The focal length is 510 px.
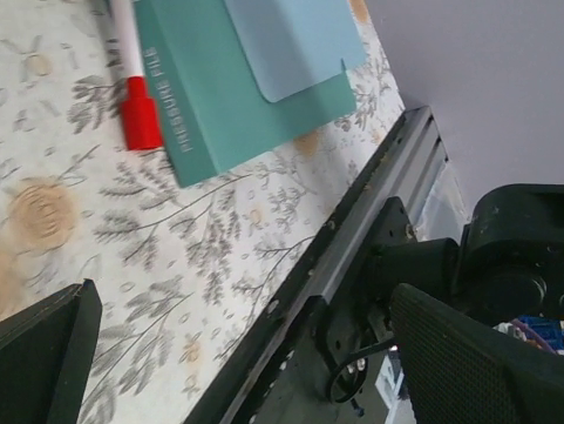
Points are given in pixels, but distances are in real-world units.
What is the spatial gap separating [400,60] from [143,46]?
455 mm

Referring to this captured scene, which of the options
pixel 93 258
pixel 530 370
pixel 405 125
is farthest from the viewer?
pixel 405 125

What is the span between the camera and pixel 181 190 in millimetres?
261

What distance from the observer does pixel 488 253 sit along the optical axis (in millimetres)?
322

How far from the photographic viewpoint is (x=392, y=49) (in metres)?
0.632

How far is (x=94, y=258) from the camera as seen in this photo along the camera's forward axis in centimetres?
21.0

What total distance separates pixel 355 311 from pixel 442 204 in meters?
0.284

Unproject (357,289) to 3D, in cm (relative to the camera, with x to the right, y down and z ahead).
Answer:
(5.5, 5.8, 37.7)

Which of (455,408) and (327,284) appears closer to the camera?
(455,408)

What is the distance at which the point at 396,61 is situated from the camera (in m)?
0.637

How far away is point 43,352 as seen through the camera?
0.105 m

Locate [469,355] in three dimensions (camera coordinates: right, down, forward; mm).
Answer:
(35, 27, 96)

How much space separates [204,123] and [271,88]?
0.303 feet

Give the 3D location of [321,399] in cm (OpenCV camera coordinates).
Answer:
(2.5, 12.0, 32.1)

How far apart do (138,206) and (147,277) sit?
1.35 inches

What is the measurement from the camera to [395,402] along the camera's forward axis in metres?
0.406

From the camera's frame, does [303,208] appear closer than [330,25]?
Yes

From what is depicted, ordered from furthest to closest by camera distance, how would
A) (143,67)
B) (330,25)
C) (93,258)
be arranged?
(330,25), (143,67), (93,258)

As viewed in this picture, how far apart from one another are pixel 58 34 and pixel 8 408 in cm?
17.8

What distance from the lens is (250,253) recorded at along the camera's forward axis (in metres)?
0.298

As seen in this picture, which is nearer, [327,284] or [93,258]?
[93,258]

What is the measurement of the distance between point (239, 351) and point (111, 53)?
169 mm

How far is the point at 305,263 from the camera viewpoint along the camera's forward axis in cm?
35.0
